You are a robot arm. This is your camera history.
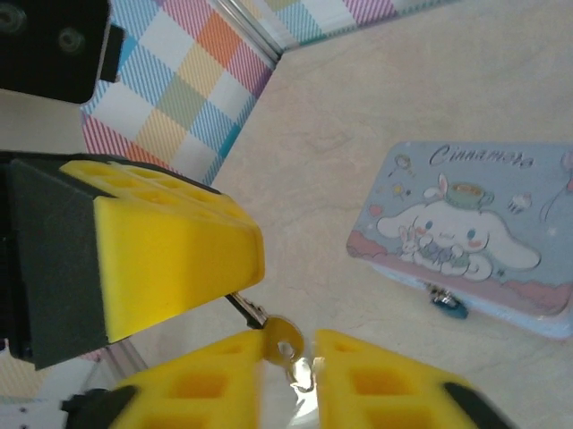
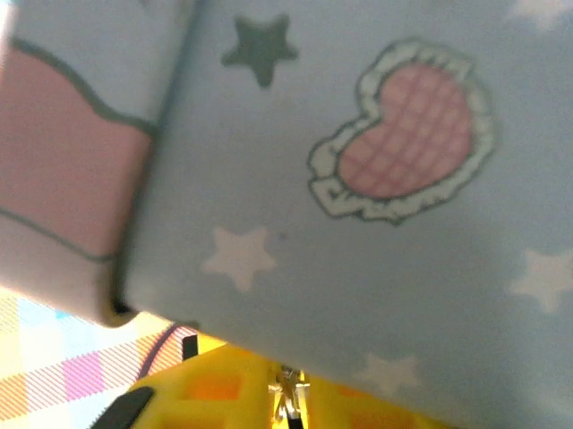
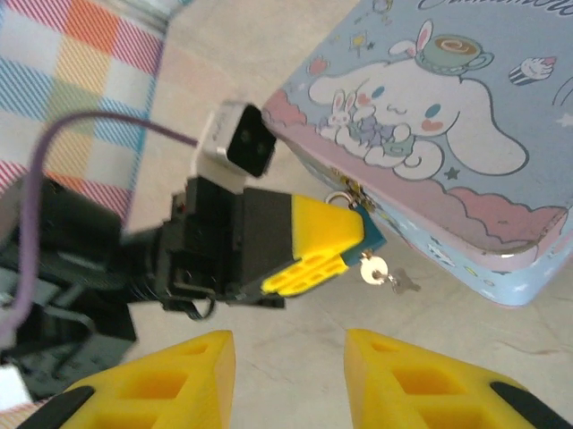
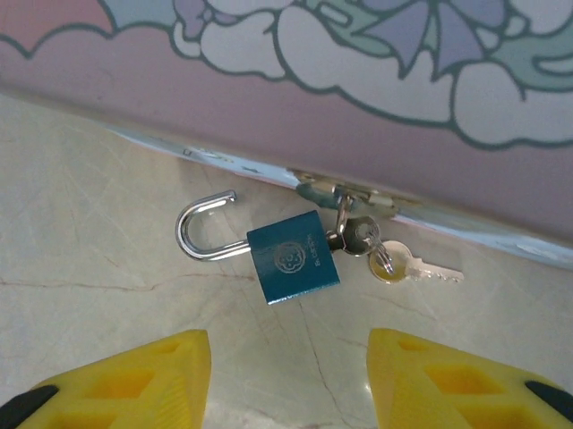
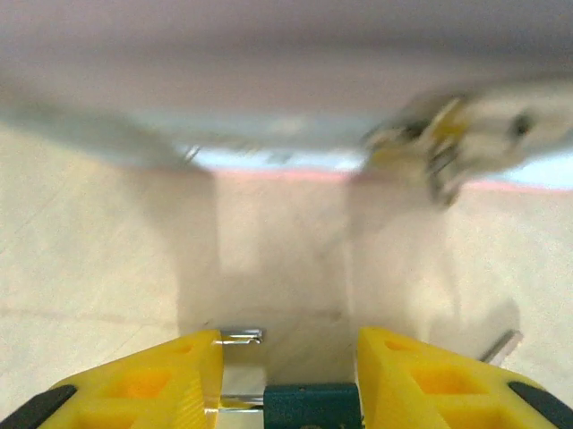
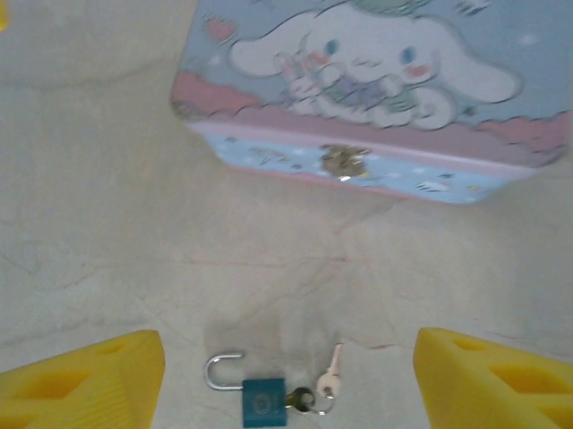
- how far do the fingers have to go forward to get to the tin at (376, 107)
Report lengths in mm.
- about 91 mm
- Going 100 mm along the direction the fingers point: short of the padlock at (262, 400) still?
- no
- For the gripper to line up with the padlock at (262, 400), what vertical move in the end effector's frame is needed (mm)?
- down by 106 mm
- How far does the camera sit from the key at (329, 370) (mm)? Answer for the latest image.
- about 202 mm
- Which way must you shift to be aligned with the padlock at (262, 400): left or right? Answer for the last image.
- left
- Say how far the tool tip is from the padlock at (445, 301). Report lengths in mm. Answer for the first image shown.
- about 248 mm
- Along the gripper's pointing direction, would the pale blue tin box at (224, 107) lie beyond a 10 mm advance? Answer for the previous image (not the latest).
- yes
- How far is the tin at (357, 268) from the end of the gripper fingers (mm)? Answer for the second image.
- about 51 mm
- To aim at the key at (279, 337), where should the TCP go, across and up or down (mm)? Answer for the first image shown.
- left by 2 mm, up by 1 mm
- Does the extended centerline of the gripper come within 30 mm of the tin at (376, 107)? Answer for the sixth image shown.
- no
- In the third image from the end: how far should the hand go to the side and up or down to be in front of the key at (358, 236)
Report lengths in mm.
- right by 24 mm, up by 15 mm
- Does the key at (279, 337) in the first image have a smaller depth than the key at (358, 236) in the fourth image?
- yes
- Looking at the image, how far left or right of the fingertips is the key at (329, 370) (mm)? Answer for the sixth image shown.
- right by 26 mm
